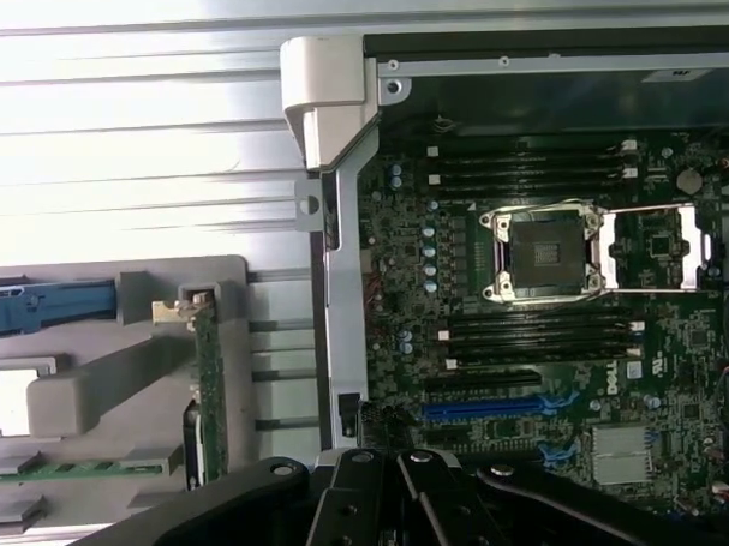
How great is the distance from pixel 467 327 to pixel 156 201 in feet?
0.86

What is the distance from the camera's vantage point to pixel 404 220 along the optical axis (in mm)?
359

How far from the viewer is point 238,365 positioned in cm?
37.2

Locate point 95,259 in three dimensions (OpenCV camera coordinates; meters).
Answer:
(-0.213, -0.010, 0.371)

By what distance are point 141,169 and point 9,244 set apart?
12.1 cm

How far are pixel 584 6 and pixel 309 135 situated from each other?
0.29m

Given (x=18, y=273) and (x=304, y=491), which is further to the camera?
(x=18, y=273)

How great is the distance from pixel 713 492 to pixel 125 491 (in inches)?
18.39

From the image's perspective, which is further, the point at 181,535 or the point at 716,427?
the point at 716,427

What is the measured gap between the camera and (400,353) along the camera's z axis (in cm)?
36.2

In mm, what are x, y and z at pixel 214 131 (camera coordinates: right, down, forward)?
(-118, -112, 371)

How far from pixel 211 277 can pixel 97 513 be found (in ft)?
0.68

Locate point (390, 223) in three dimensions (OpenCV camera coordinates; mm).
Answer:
(20, -37, 358)

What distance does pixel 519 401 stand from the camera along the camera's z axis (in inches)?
14.31

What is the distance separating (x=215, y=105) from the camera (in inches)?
14.59

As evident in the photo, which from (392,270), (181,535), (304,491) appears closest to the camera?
(181,535)

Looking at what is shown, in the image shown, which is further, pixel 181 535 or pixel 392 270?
pixel 392 270

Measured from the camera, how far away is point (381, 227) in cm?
35.8

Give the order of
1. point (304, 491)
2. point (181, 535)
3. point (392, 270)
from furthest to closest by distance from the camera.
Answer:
point (392, 270), point (304, 491), point (181, 535)

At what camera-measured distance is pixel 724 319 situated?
1.206 feet

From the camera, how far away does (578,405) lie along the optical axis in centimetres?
36.8

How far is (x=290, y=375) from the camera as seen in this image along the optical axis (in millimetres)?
378

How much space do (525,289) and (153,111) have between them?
1.057 ft
